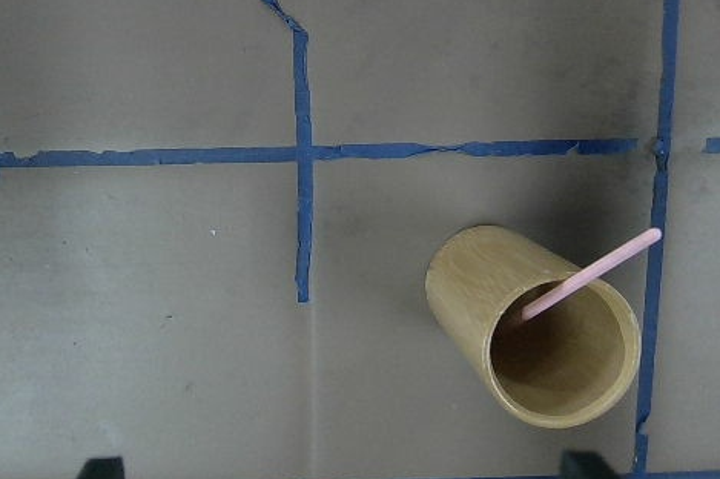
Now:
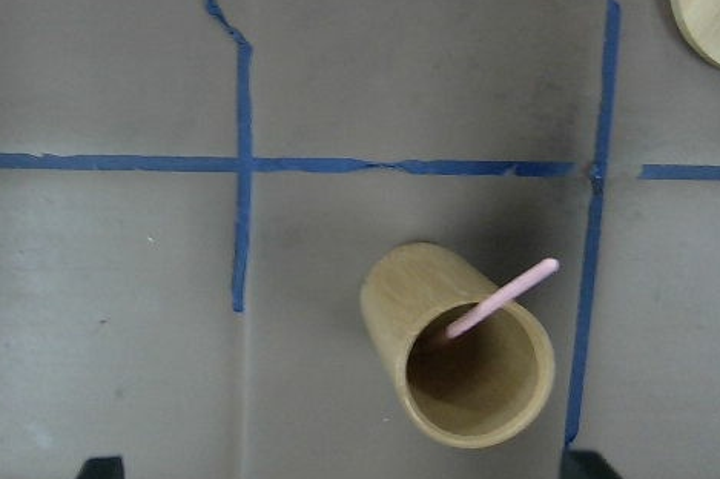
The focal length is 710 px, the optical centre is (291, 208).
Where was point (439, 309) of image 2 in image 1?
[523, 288]
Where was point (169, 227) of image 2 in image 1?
[232, 220]
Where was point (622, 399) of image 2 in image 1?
[693, 376]
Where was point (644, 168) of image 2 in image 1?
[708, 141]
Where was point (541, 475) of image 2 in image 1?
[613, 455]
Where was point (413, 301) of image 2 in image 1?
[491, 281]
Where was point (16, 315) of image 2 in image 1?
[82, 313]
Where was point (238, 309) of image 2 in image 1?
[303, 299]
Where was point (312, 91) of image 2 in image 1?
[370, 77]
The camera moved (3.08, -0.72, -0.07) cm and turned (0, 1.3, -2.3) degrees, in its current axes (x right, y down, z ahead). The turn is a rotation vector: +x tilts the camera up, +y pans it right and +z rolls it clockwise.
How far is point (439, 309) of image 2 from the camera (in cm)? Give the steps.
Match in image 1: (523, 288)
Lens distortion: small
Corrected for the turn = (523, 288) rotated by (0, -1.3, 2.3) degrees = (502, 296)
Parallax in x = 502 − 439 = 63 px
Pixels from centre = 502 − 291 = 211 px
Depth = (focal length × move right − pixels from centre × move ahead) ÷ parallax = (710 × 3.08 − 211 × (-0.07)) ÷ 63 = (2186.8 − (-14.77)) ÷ 63 = 2201.57 ÷ 63 = 34.9 cm
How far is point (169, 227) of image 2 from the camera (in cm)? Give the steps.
Match in image 1: (232, 220)
Lens distortion: small
Corrected for the turn = (232, 220) rotated by (0, -1.3, 2.3) degrees = (215, 217)
Parallax in x = 215 − 169 = 46 px
Pixels from centre = 215 − 291 = -76 px
Depth = (focal length × move right − pixels from centre × move ahead) ÷ parallax = (710 × 3.08 − (-76) × (-0.07)) ÷ 46 = (2186.8 − 5.32) ÷ 46 = 2181.48 ÷ 46 = 47.4 cm
